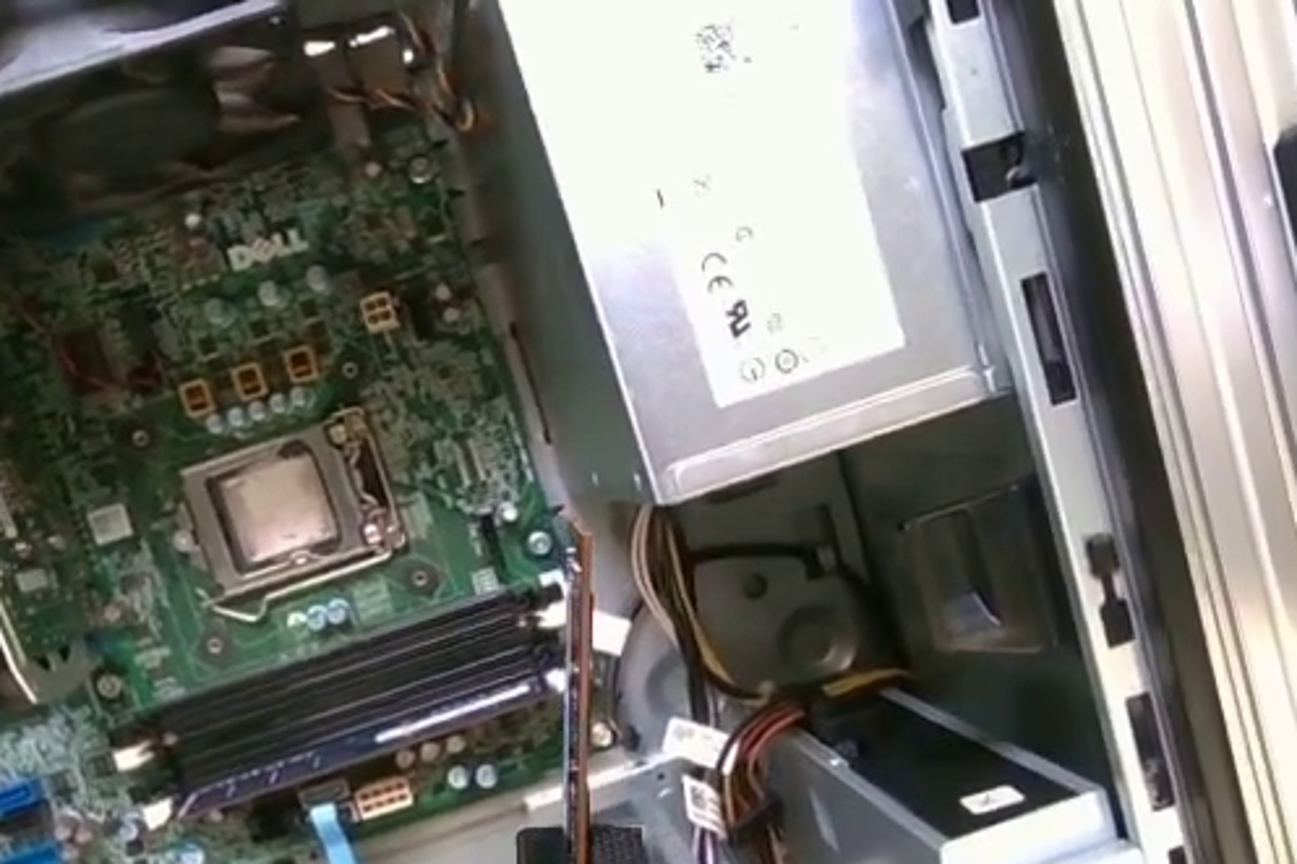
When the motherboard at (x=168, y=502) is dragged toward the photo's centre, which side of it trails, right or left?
Left
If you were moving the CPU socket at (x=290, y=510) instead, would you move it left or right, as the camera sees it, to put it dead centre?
Right
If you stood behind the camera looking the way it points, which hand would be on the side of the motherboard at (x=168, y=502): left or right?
Left
